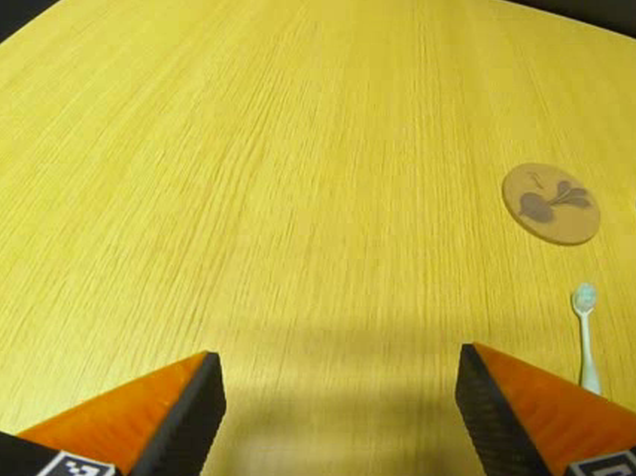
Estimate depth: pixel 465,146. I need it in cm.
35.7cm.
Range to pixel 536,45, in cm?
49.1cm.
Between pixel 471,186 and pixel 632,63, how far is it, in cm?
42.5cm.
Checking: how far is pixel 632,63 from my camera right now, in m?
0.507m.
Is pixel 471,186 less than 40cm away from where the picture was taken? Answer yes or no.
Yes.
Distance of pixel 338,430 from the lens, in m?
0.219m.
